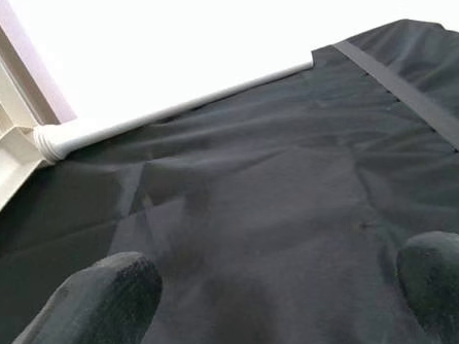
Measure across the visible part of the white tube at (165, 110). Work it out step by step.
Actual size ≈ 34.4 cm
Edge pixels: (37, 146), (275, 80)
Size in pixels = √((275 - 37)² + (146 - 80)²) = 247 px
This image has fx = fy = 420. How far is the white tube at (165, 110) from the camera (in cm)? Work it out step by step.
Distance = focal length · actual size / size in pixels = 420 · 34.4 / 247 = 58.5 cm
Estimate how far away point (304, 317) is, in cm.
22.7
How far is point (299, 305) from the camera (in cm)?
23.6
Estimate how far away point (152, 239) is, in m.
0.35
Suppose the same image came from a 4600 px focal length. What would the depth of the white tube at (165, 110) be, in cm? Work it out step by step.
Distance = focal length · actual size / size in pixels = 4600 · 34.4 / 247 = 640.6 cm
